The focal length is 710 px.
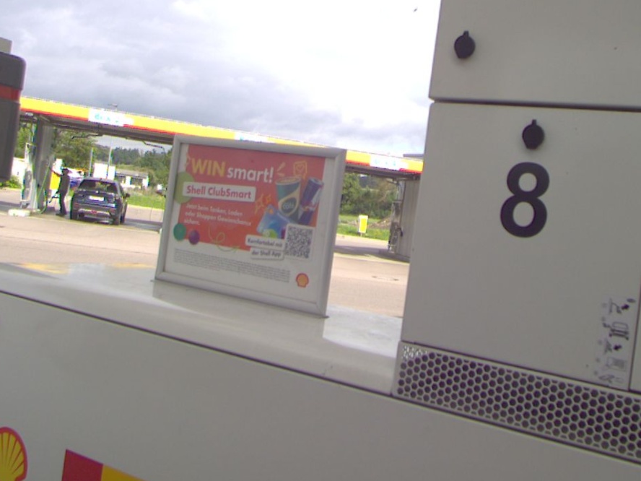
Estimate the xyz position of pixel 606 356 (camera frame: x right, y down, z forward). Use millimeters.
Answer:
(4196, 1632, 10387)

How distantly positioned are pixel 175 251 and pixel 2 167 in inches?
689

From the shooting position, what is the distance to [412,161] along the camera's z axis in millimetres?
25827

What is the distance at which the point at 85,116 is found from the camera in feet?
77.3

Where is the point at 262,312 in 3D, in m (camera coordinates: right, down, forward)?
(-0.92, 1.10, 11.48)

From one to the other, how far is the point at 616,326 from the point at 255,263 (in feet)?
34.1

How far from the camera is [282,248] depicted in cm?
2521

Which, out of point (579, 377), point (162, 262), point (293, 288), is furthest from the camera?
point (162, 262)

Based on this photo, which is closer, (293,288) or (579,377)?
(579,377)

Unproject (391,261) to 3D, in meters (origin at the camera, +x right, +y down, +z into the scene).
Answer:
(2.67, 0.76, 26.37)

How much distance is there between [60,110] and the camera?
2340 cm

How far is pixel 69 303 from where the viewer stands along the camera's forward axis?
880 centimetres

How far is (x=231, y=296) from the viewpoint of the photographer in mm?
12825

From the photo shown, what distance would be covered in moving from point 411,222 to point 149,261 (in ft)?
48.2

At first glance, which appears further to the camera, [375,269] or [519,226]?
[519,226]

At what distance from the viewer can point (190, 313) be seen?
9130mm

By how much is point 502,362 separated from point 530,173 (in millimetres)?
17912

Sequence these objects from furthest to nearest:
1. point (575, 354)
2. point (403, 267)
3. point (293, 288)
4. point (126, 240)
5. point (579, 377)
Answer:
point (403, 267) → point (126, 240) → point (293, 288) → point (575, 354) → point (579, 377)

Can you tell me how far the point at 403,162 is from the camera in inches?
1014

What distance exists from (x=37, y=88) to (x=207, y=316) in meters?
7.26

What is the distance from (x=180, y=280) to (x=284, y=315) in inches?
132

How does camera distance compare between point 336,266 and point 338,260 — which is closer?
point 336,266

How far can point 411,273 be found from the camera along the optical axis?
23345mm
